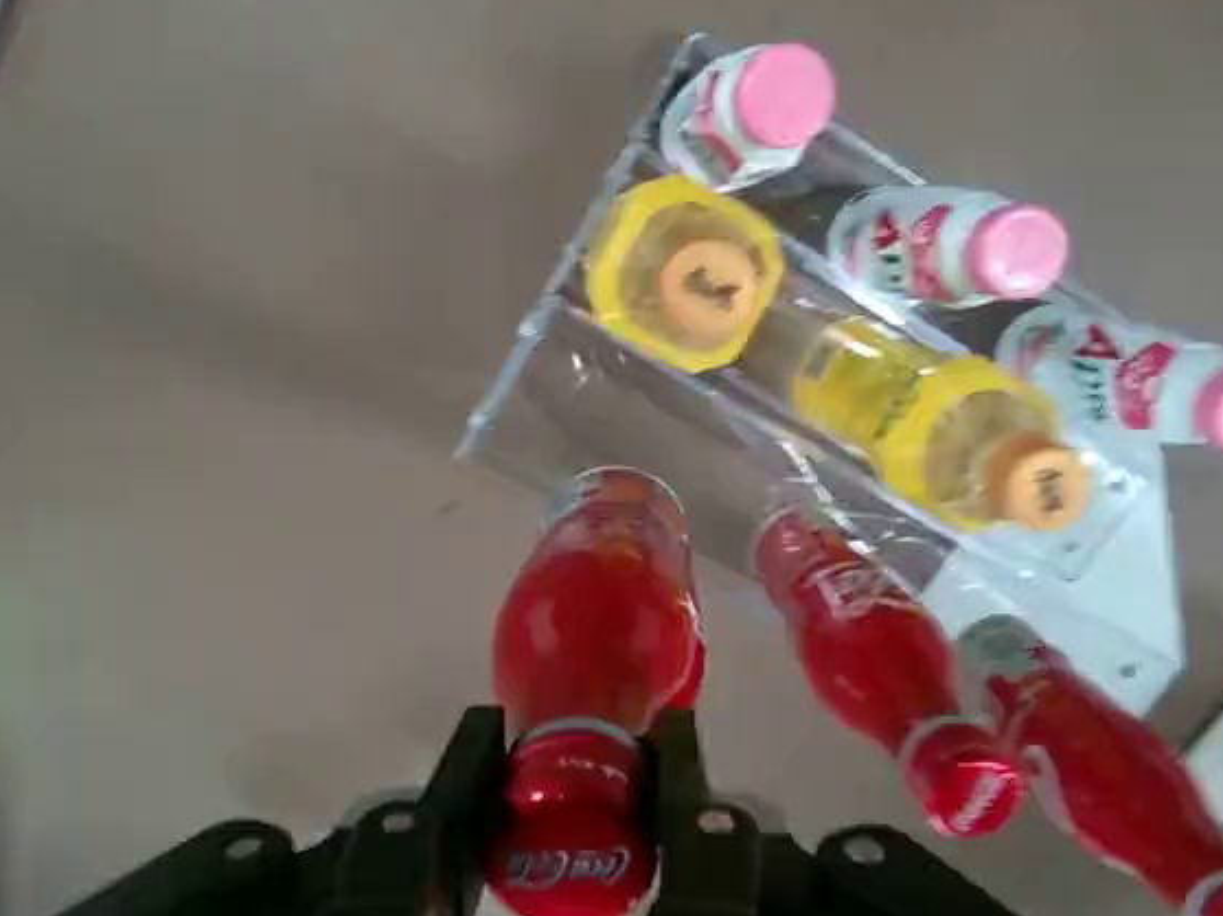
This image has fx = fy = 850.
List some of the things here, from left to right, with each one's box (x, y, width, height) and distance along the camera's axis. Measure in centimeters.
1. clear acrylic display rack: [456, 35, 728, 679], 56.7 cm
2. yellow bottle: [587, 175, 195, 198], 24.6 cm
3. white bottle with pink cap: [660, 44, 175, 149], 34.1 cm
4. yellow bottle: [739, 305, 352, 225], 30.3 cm
5. white bottle with pink cap: [826, 186, 244, 121], 38.7 cm

